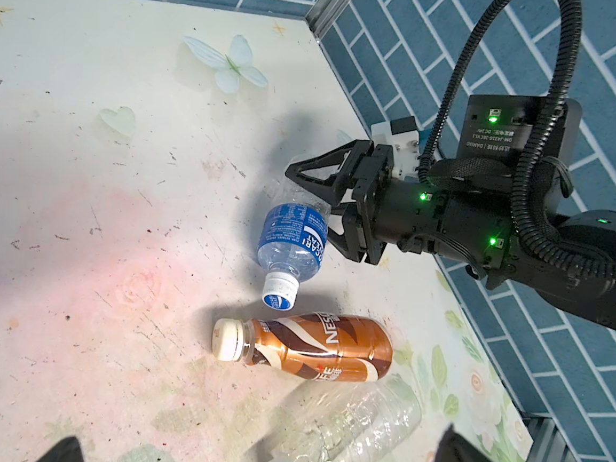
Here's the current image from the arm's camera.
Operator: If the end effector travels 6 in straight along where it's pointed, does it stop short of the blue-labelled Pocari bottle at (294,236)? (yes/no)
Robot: yes
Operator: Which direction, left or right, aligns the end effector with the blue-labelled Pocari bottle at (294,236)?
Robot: right
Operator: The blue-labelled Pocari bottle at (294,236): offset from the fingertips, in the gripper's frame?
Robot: 1.5 in to the right, then 2.2 in down, then 9.3 in forward
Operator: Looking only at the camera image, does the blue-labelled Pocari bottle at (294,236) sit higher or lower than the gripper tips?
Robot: higher
